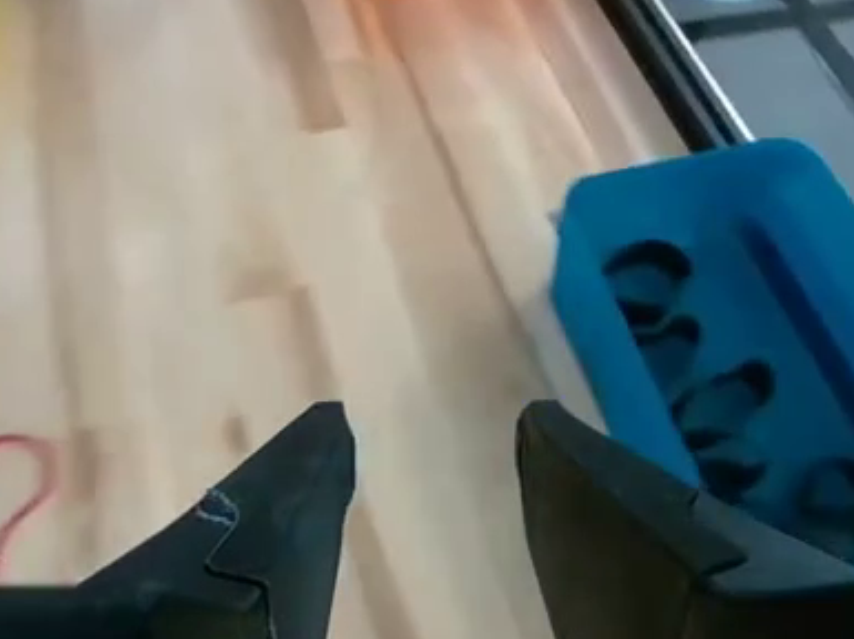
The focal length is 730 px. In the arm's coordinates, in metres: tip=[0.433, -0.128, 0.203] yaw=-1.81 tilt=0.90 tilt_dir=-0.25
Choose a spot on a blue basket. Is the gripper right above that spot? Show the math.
Blue basket: pixel (801, 364)
Where the gripper would land: (398, 629)
Error right in the image: about 0.193 m
Error up in the image: about 0.115 m
Image right, in the arm's axes = (cos(yaw), sin(yaw)) = (cos(-1.81), sin(-1.81)) = (-0.237, -0.972)
Image up, in the arm's axes = (-sin(yaw), cos(yaw)) = (0.972, -0.237)
Move = error right * image right + error up * image up = 0.193 * (-0.237, -0.972) + 0.115 * (0.972, -0.237) = (0.066, -0.215) m
Target = tip + move = (0.433, -0.128) + (0.066, -0.215) = (0.499, -0.343) m
Distance to move = sqrt(0.066^2 + (-0.215)^2) = 0.225 m
Lined up (within 0.02 m)? 0.225 >= 0.02, so no
